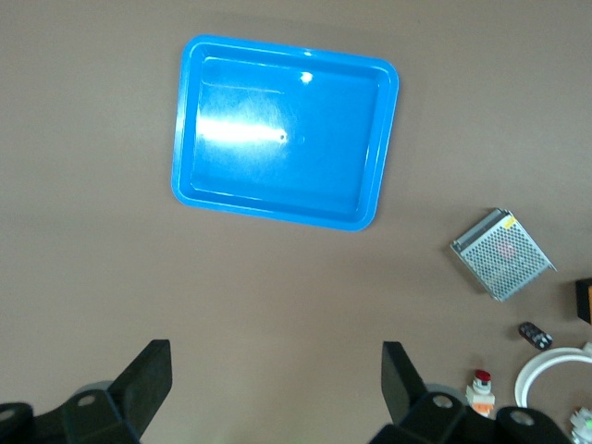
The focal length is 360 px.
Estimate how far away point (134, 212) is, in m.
0.620
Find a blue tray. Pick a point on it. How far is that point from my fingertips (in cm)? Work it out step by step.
Where the fingertips would meet: pixel (276, 361), depth ≈ 16.4 cm
Blue tray: pixel (282, 134), depth ≈ 58.5 cm
Ahead = object depth - fingertip depth = 58.5 - 16.4 = 42.1 cm
Right of the fingertips ≈ -1.6 cm
Down from the fingertips ≈ -21.1 cm
Straight-line distance = √(ahead² + right² + down²) = √(42.1² + (-1.6)² + (-21.1)²) = 47.1 cm
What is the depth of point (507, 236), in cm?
55.9
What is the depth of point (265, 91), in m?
0.574
